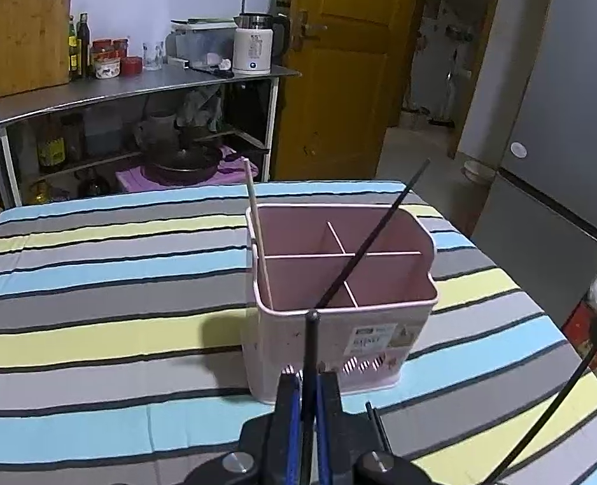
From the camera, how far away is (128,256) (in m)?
0.452

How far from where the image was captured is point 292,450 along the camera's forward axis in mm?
82

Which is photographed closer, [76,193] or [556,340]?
[556,340]

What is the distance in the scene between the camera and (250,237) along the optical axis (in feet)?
0.954

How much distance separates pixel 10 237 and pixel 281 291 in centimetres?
44.8

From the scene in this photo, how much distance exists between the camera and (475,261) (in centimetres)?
52.8

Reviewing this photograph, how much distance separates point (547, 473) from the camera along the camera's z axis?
0.270 metres

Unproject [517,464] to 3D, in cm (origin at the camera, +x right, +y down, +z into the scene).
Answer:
(20.6, 20.1, 27.9)

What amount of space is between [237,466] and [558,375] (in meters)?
0.441

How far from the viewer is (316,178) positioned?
2.043 metres

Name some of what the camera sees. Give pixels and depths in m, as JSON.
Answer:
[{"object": "table", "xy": [88, 329], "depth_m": 0.348}, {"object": "pink caddy", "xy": [347, 295], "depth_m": 0.303}]

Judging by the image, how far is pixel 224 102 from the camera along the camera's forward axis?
174.7 centimetres

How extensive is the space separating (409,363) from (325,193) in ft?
1.213

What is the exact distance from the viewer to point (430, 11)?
3185 millimetres

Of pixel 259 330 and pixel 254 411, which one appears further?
pixel 254 411

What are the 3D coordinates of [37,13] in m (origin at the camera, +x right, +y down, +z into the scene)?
(-0.938, -0.866, 1.006)

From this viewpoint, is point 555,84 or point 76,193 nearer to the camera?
point 555,84

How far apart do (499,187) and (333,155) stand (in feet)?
3.277
